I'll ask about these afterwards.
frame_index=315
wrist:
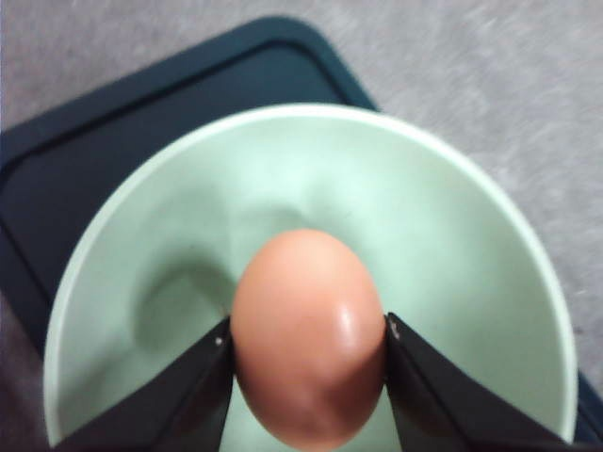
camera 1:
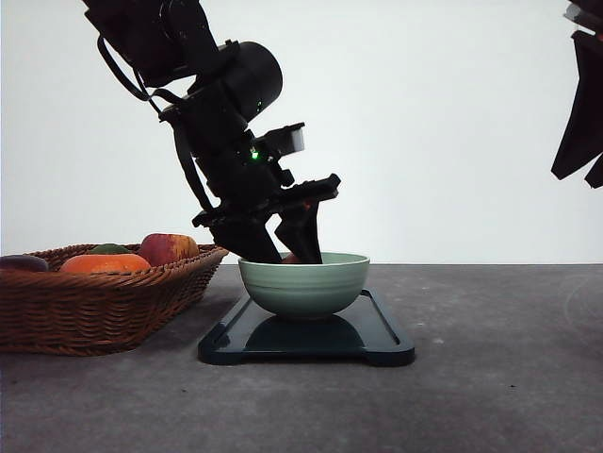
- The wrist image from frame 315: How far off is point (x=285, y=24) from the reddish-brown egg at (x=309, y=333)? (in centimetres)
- 15.5 cm.
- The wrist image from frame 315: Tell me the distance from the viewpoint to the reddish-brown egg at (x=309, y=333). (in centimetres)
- 10.2 cm.
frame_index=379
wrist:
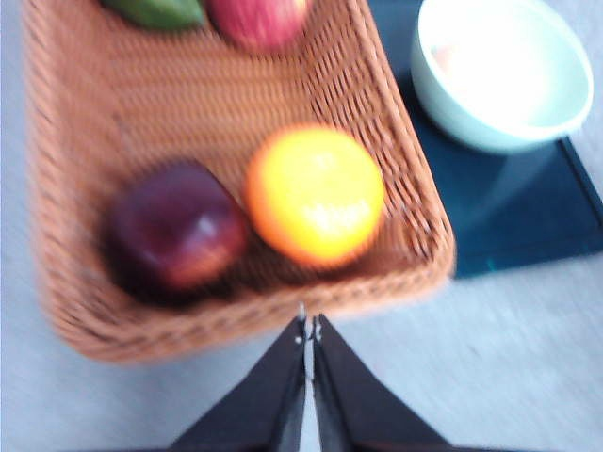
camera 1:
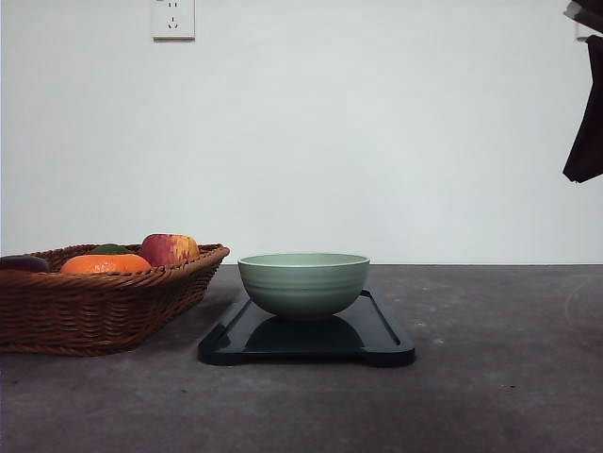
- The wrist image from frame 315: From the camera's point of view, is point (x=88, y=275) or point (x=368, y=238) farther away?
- Point (x=368, y=238).
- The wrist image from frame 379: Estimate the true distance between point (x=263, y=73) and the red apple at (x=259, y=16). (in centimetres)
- 4.5 cm.
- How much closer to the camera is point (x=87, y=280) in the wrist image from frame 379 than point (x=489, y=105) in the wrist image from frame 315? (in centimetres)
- 3.1 cm.
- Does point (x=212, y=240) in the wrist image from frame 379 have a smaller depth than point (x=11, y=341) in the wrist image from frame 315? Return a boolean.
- False
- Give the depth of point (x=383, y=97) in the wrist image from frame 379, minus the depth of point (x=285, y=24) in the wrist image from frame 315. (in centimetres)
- 6.0 cm.
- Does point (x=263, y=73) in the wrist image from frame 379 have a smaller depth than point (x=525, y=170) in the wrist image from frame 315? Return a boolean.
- False
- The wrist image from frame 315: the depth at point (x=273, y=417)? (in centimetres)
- 10.3 cm.
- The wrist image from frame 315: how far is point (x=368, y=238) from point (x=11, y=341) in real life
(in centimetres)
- 13.5 cm.
